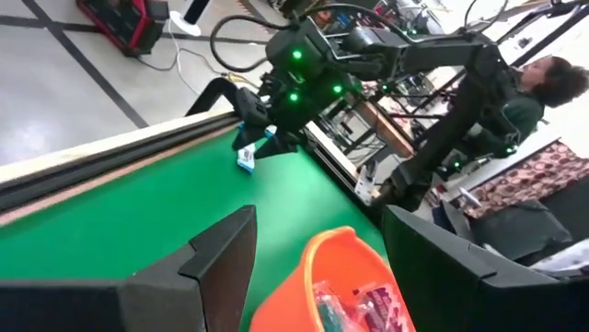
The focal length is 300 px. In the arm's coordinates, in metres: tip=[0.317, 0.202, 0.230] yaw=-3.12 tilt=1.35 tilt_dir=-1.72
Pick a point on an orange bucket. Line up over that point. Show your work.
Orange bucket: at (332, 286)
Where the gripper would land: below the picture
Error right in the picture ≈ 0.174 m
Error up in the picture ≈ 0.128 m
Picture right, in the arm's axes = (cos(yaw), sin(yaw)) = (cos(-3.12), sin(-3.12)) = (-1.000, -0.022)
Picture up, in the arm's axes = (-sin(yaw), cos(yaw)) = (0.022, -1.000)
Move = error right · picture right + error up · picture up = 0.174 · (-1.000, -0.022) + 0.128 · (0.022, -1.000) = (-0.171, -0.132) m
New position = tip + move = (0.317, 0.202) + (-0.171, -0.132) = (0.146, 0.070) m
Length of the move = √((-0.171)² + (-0.132)²) = 0.216 m
Already lined up (within 0.02 m)? 0.216 ≥ 0.02, so no
